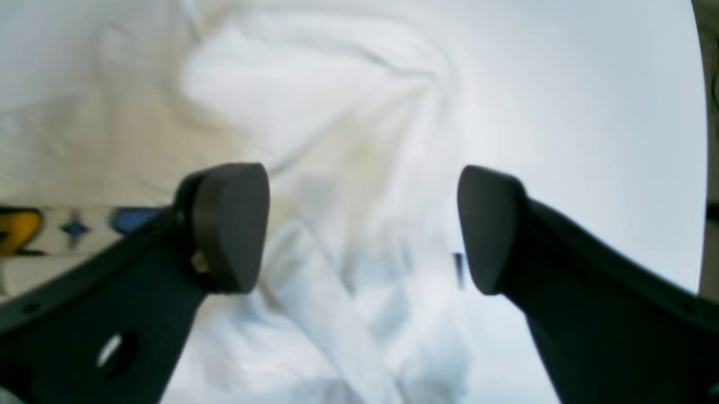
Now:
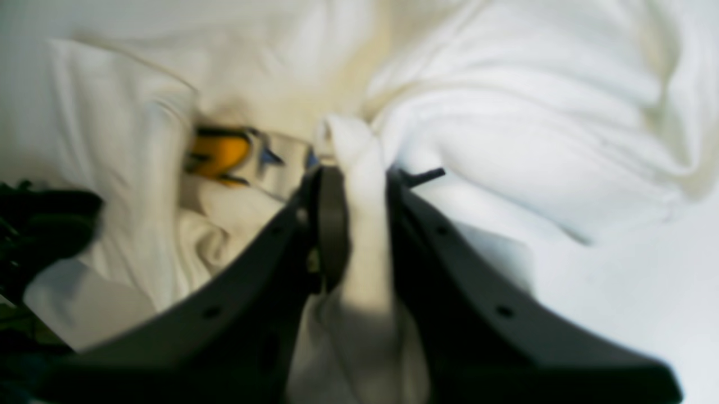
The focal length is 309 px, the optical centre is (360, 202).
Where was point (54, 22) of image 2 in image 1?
out of view
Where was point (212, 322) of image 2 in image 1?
on the gripper
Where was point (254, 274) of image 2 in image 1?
on the gripper
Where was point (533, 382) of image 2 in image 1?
on the gripper
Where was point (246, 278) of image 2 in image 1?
on the gripper
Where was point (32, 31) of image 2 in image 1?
out of view
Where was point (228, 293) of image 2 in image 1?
on the gripper
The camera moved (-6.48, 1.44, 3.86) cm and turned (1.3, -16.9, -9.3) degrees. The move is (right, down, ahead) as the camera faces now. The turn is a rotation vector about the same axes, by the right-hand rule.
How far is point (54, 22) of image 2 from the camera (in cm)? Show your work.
Match in image 1: out of view, so can't triangulate
Depth ≈ 34.5 cm
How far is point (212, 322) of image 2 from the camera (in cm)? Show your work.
Match in image 1: it moves with the camera, so can't triangulate
Depth ≈ 5.5 cm
